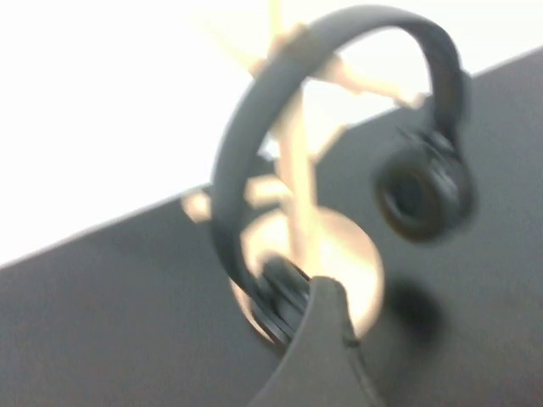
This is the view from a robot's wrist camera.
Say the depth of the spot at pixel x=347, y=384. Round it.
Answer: roughly 3 in
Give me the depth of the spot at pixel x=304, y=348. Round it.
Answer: roughly 3 in
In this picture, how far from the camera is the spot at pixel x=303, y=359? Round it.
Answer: roughly 3 in
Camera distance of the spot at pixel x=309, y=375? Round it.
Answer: roughly 3 in
